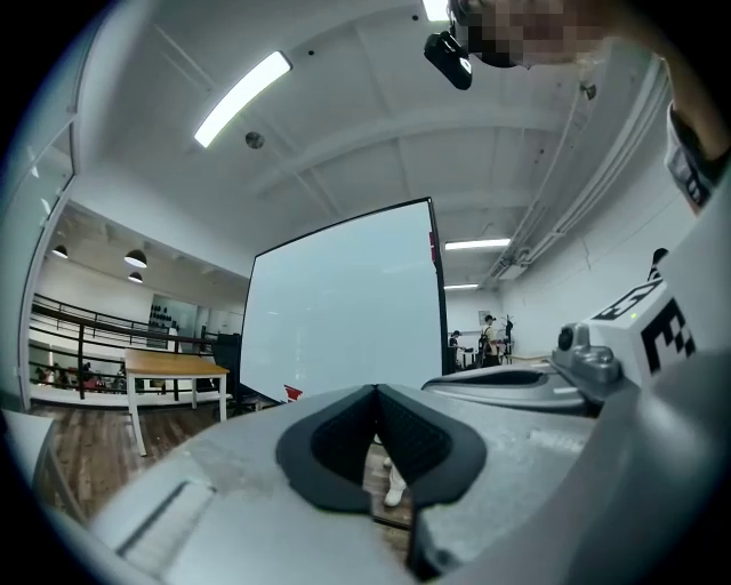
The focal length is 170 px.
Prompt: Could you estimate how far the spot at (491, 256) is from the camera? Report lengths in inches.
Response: Depth: 149.2 inches.

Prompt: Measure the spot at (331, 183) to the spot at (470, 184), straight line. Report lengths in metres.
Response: Just about 2.316 metres.

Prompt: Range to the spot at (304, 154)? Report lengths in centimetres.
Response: 198.0 centimetres.

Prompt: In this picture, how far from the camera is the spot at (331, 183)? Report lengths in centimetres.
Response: Approximately 256.0 centimetres.

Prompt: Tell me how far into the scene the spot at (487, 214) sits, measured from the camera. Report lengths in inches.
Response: 109.8 inches.

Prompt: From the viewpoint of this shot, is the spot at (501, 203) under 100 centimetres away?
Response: no

